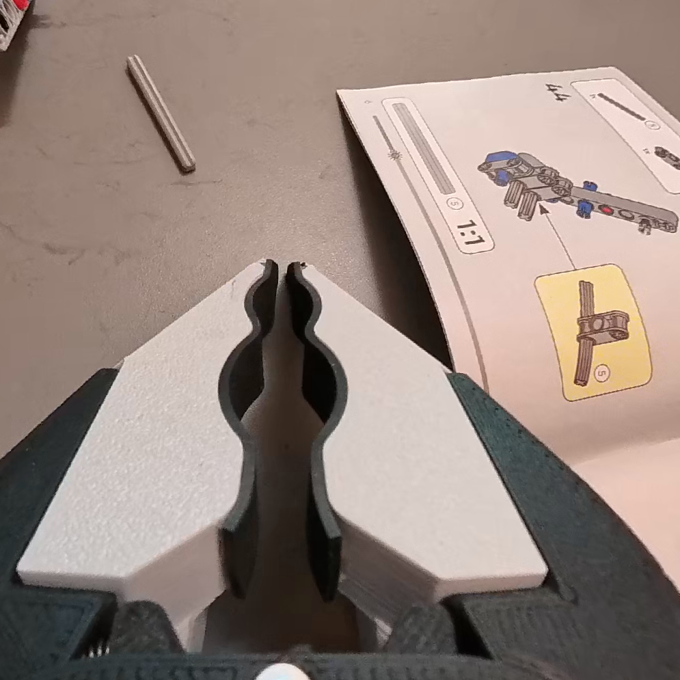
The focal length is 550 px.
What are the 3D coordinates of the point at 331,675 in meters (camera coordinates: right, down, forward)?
(-0.001, 0.031, 0.053)

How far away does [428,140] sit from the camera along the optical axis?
0.545ft

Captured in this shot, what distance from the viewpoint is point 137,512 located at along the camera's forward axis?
0.227 ft

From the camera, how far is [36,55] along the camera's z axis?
0.492ft

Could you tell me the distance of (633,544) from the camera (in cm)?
7.3

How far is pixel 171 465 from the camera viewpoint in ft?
0.248

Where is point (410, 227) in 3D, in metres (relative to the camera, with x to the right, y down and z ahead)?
(0.017, -0.030, 0.148)

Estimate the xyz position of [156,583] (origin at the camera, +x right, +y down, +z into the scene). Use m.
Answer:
(-0.022, 0.029, 0.064)

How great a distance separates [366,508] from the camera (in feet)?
0.240

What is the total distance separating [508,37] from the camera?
0.195 metres

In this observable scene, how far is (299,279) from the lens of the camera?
0.121 meters

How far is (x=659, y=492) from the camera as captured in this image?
15.9cm
